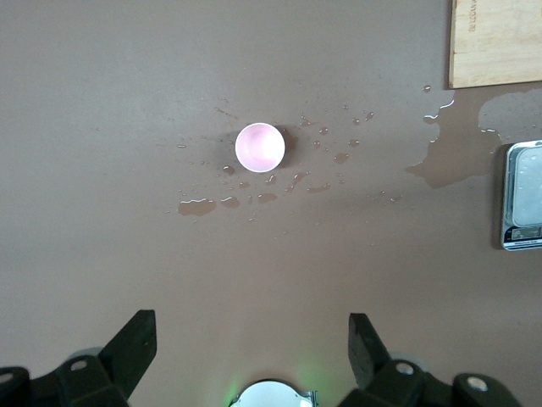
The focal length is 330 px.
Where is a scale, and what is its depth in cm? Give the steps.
Pixel: (522, 203)
Endpoints: (521, 142), (521, 249)
Span in the image = 249 - 142 = 107 px
Actual span: about 20.2 cm
Distance from the camera = focal length * actual span / span in the image = 330 * 20.2 / 107 = 62.3 cm
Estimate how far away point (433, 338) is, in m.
0.694
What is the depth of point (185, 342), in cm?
70.0
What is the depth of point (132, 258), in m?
0.651
